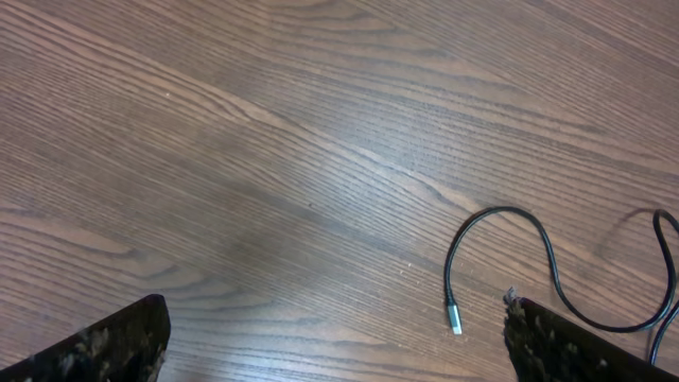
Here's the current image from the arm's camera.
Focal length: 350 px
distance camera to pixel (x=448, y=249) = 34.1 centimeters
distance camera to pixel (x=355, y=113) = 32.6 centimeters
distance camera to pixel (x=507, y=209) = 34.6 centimeters
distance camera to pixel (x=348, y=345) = 33.2 centimeters
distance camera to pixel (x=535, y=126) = 34.8 centimeters
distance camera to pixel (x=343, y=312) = 33.1 centimeters
